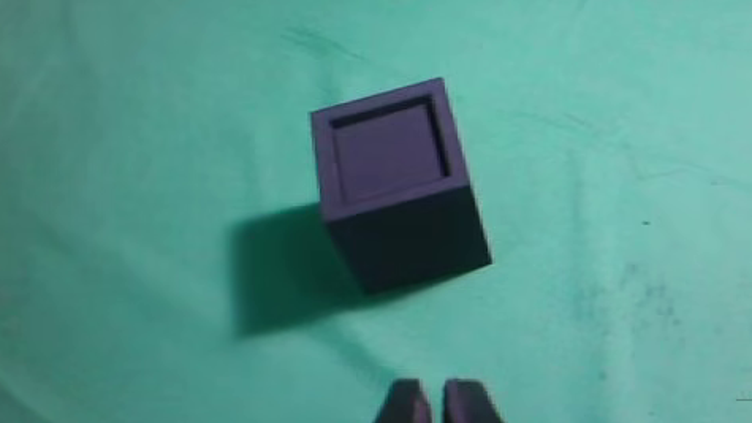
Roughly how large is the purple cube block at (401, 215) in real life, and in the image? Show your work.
Actual size ≈ 11.4 cm
Endpoints: (369, 96), (419, 283)
Apparent size = √((419 - 369)² + (283 - 96)²) = 194 px
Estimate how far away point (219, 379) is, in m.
0.459
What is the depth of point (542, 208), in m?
0.483
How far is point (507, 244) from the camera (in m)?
0.473
